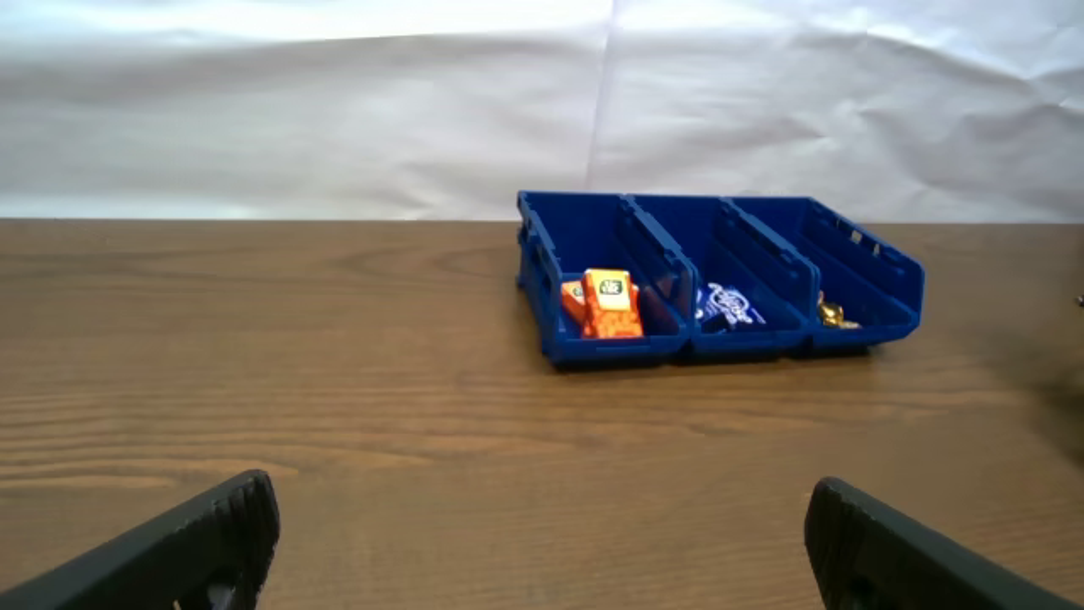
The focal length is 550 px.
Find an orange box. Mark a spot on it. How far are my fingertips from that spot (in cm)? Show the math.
Where the fingertips would meet: at (532, 509), depth ≈ 9.6 cm
Orange box: at (612, 293), depth ≈ 41.3 cm
Ahead = object depth - fingertip depth = 41.3 - 9.6 = 31.7 cm
Right of the fingertips ≈ 6.1 cm
Down from the fingertips ≈ -4.5 cm
Distance = √(ahead² + right² + down²) = √(31.7² + 6.1² + (-4.5)²) = 32.6 cm
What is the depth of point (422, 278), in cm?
50.2
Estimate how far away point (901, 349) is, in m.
0.473
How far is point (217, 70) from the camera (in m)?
0.502
